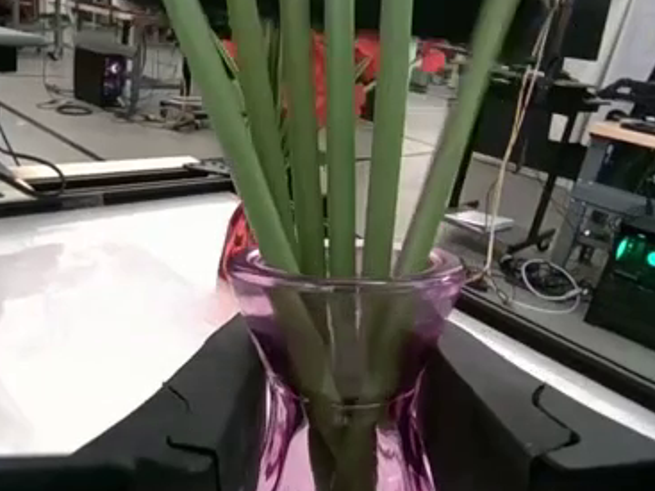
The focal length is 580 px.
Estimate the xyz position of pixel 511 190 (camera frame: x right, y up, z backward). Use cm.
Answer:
(115.5, 35.3, -377.0)

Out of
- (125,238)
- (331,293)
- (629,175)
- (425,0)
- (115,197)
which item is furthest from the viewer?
(629,175)

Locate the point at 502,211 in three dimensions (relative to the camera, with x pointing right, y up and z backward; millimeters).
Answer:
(1063, 210, -3647)

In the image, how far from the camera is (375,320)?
8.6 centimetres

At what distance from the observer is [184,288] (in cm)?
54.3

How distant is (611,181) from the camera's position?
3.067m

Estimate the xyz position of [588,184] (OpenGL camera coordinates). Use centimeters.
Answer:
(130.0, 30.7, -300.9)

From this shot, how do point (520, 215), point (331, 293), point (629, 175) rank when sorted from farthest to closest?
point (520, 215) > point (629, 175) > point (331, 293)

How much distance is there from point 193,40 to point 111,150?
3840mm

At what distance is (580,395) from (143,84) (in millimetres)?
4842

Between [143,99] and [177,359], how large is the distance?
474.8cm

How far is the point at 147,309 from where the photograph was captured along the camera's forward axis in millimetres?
492

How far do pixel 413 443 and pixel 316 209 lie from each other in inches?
1.59

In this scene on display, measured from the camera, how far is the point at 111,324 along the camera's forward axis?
460 mm

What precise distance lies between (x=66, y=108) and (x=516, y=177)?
3.434 m

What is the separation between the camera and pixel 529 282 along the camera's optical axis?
3.016 m

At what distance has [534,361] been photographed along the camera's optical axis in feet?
1.787

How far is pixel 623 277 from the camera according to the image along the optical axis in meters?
2.695

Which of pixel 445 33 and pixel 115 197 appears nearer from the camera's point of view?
pixel 445 33

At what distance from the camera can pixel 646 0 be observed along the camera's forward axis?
156.76 inches

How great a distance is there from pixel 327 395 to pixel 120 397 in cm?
33.6

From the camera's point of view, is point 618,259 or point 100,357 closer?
point 100,357

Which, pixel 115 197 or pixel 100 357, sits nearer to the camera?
pixel 100 357
